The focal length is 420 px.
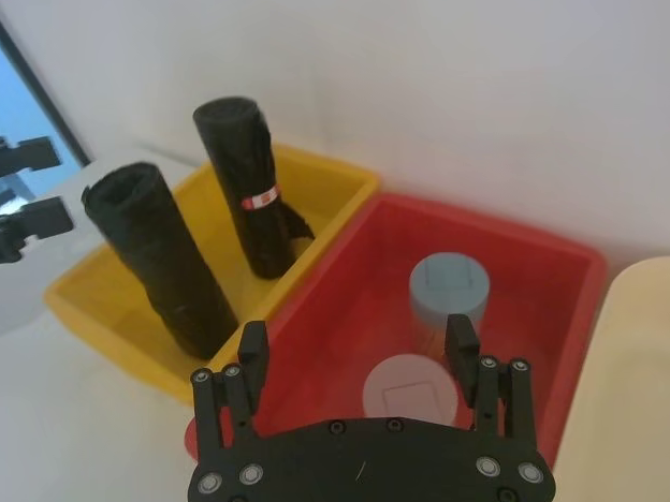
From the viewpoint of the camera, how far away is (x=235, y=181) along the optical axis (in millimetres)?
317

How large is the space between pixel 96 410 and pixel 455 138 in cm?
34.8

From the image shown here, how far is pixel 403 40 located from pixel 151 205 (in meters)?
0.20

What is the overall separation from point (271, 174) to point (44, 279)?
28.3 centimetres

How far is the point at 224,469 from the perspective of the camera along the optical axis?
0.339 feet

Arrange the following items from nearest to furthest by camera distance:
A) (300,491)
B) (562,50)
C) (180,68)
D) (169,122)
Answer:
(300,491), (562,50), (180,68), (169,122)

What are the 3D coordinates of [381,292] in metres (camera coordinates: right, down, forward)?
(0.041, 0.036, 0.367)

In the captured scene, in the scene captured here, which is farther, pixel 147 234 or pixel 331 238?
pixel 331 238

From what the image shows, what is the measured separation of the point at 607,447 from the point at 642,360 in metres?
0.07

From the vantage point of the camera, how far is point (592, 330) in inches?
9.72

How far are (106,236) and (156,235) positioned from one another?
0.090 ft

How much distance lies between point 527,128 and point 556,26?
0.212 ft

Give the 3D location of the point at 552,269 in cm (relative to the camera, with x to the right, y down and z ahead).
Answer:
(15.7, 1.4, 30.2)

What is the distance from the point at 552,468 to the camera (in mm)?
192

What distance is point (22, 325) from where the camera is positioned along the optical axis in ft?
1.30

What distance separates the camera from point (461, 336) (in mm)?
158

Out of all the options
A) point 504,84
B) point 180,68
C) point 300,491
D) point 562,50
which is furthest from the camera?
point 180,68

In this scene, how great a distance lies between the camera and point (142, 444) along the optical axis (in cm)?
30.8

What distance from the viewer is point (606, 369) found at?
0.29 metres

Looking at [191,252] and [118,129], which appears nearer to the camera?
[191,252]

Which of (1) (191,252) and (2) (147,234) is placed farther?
(1) (191,252)

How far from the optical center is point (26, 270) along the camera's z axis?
1.451 ft

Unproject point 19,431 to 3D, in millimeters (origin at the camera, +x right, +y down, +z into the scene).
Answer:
(-245, 141, 327)
